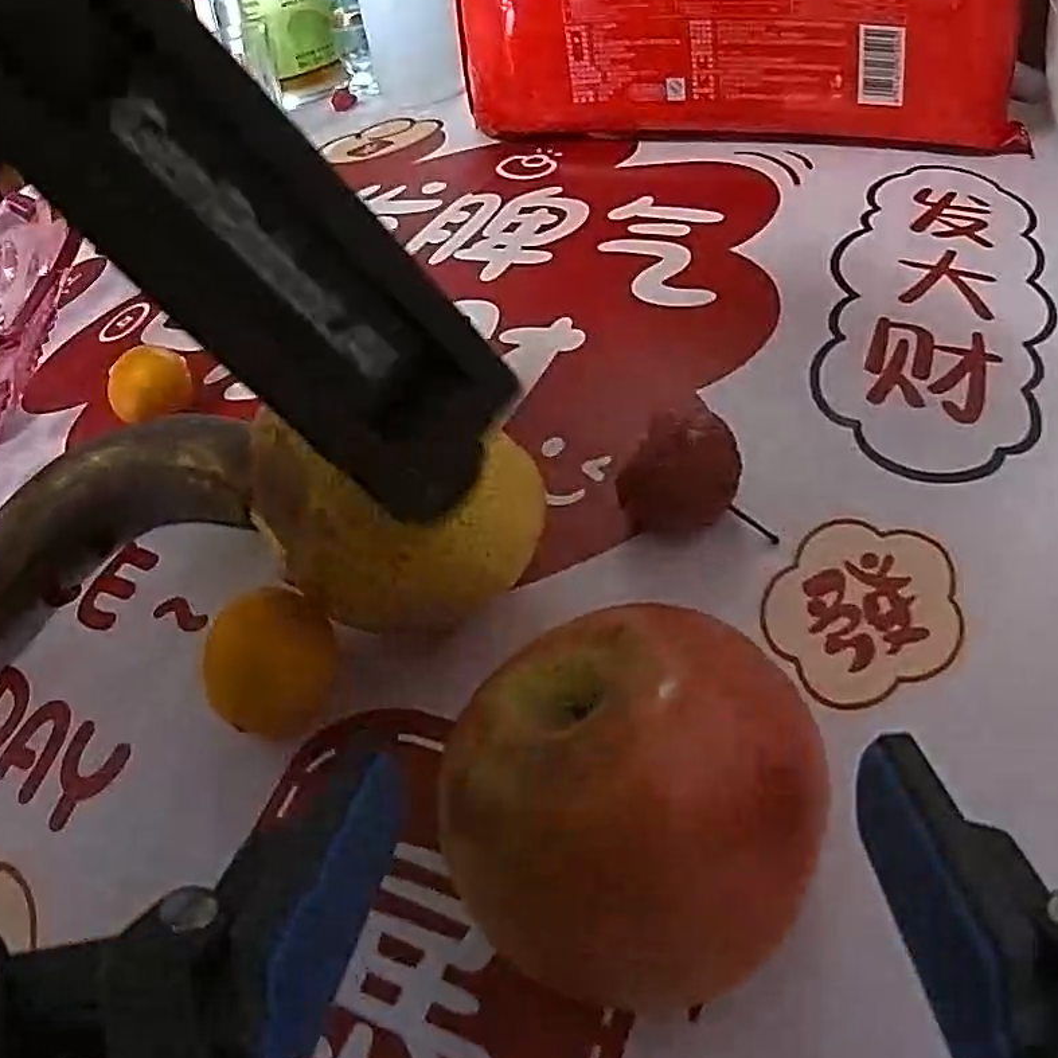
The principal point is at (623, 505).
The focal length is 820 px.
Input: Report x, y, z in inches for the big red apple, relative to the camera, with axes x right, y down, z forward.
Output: (0.0, 1.5, 4.3)
